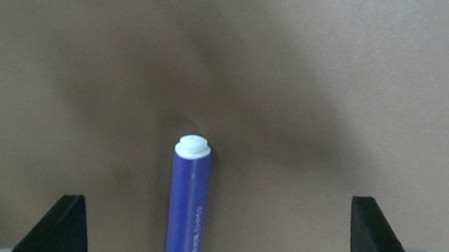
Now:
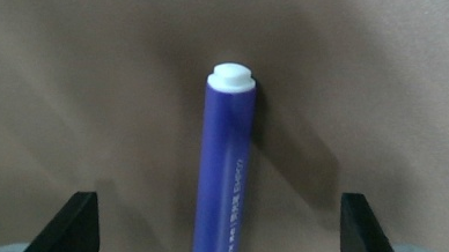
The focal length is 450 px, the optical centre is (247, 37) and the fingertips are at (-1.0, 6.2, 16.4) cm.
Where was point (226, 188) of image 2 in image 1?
[189, 232]
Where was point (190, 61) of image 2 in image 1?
[158, 120]
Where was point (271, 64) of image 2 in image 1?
[223, 133]
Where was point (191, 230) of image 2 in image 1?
out of view
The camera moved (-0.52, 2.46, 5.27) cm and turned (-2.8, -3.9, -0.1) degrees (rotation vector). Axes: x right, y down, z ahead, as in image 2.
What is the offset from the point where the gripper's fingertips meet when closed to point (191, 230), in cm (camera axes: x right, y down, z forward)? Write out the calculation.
In image 1: out of view, so can't triangulate
Depth by eye ≈ 16.1 cm
Right of the camera = (x - centre x) · depth / focal length = (191 - 247) · 16.1 / 450 = -2.0 cm
Down from the camera = (y - centre y) · depth / focal length = (230 - 37) · 16.1 / 450 = 6.9 cm
From the fingertips = (right, down, depth) - fingertips = (-2.0, 6.9, 16.1) - (-1.0, 6.2, 16.4) = (-1.0, 0.7, -0.3) cm
Would the fingertips close on that exact spot? yes
